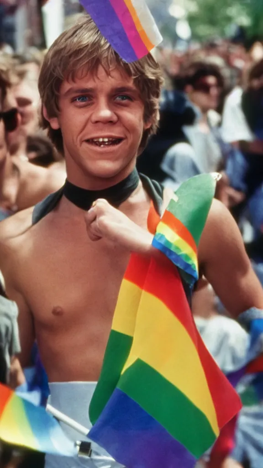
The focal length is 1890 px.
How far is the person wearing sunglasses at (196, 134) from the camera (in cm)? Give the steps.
Edge pixels: (208, 63), (173, 188)
Actual span ≈ 23.5 cm
Span in pixels = sqrt((208 - 173)^2 + (188 - 63)^2) = 130 px
Distance from the camera = focal length * actual span / span in pixels = 1890 * 23.5 / 130 = 341.7 cm
